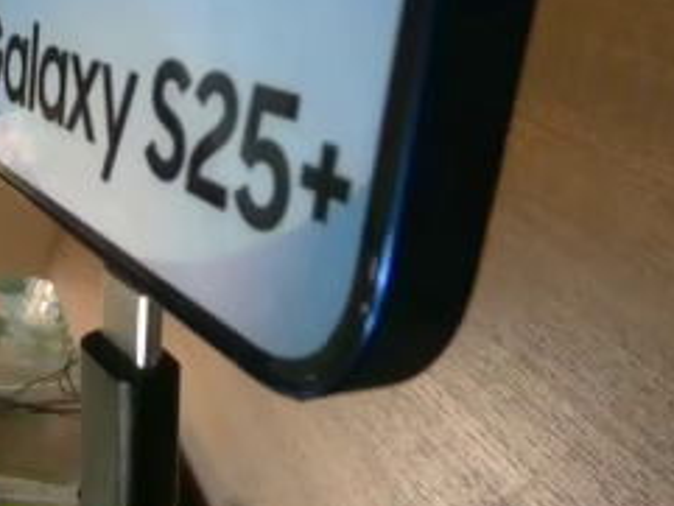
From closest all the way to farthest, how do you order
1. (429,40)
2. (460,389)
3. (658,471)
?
(429,40) < (658,471) < (460,389)

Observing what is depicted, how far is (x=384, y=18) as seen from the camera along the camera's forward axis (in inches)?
1.88

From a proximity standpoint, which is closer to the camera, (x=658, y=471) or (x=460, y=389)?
(x=658, y=471)

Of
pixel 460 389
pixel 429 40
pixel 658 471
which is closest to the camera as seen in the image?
pixel 429 40

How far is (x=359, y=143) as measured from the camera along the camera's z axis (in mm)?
49

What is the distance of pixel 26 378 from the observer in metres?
2.86

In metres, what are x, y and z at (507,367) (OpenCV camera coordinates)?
(0.057, 0.040, 0.335)

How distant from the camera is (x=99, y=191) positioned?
0.07 m

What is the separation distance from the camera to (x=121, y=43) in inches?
2.76

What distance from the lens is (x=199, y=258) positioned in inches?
2.45

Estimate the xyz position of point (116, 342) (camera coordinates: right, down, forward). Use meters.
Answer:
(-0.023, 0.009, 0.092)

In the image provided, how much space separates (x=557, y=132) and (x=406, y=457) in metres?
0.13

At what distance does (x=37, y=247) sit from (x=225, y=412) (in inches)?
17.53

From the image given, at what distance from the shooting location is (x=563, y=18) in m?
0.35

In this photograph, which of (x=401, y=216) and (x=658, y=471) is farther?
(x=658, y=471)

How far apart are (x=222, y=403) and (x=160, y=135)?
0.45 metres

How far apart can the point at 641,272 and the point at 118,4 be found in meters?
0.25

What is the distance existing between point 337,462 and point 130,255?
1.135 ft

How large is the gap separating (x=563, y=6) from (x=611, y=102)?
0.05 meters

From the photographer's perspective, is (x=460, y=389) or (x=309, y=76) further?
(x=460, y=389)

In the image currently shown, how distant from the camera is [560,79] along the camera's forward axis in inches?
13.61

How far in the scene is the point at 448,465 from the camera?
348mm

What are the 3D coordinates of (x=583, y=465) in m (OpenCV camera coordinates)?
(0.073, 0.065, 0.301)
